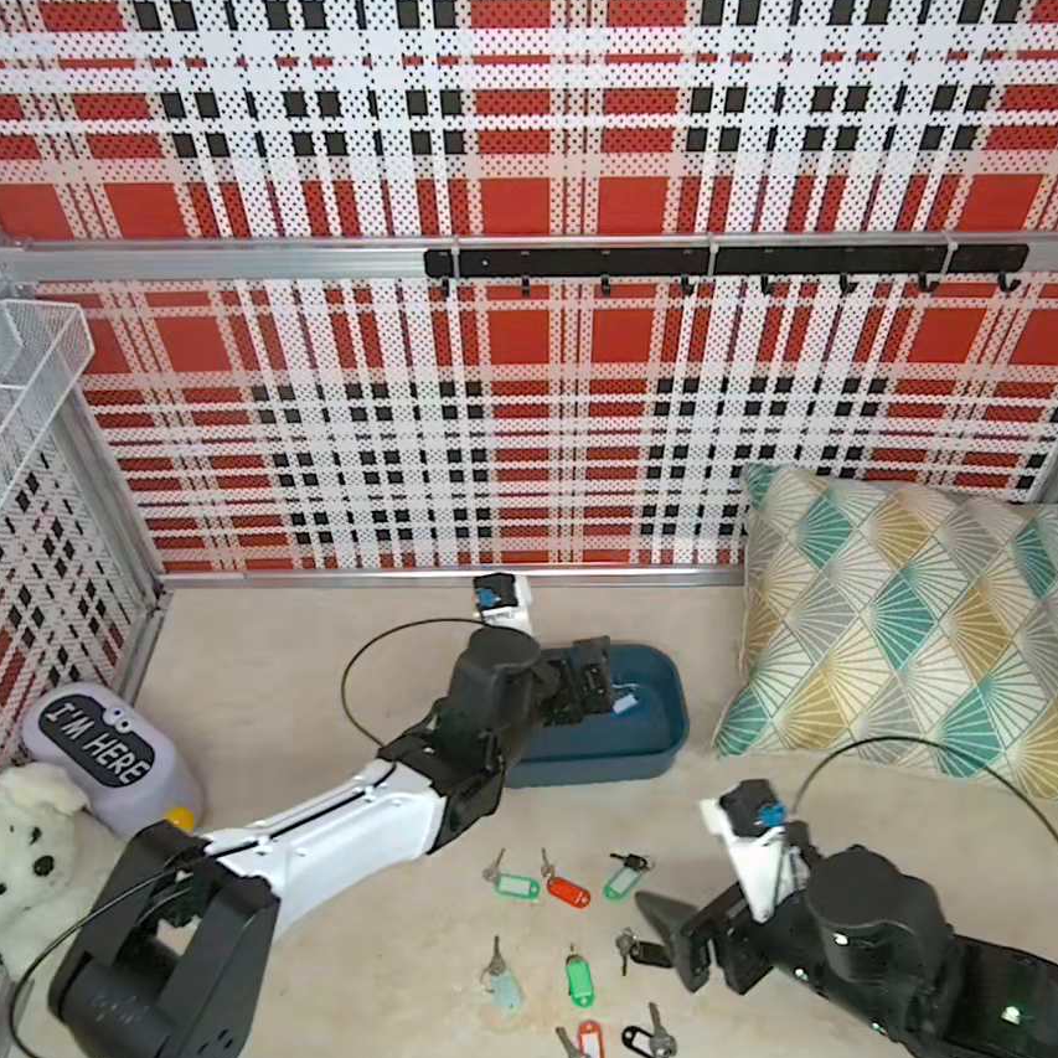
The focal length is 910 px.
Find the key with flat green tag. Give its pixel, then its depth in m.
(520, 888), 0.949 m
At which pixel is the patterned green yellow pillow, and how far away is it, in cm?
(857, 631), 96.8 cm
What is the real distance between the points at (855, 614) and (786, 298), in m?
0.348
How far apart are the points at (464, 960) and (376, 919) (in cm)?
10.2
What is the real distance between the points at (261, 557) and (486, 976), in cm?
69.3
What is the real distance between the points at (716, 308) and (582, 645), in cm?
44.6
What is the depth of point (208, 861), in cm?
50.2
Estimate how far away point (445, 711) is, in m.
0.699
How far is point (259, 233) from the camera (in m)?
0.914
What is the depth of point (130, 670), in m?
1.202
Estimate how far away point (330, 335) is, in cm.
100.6
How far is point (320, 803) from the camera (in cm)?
57.9
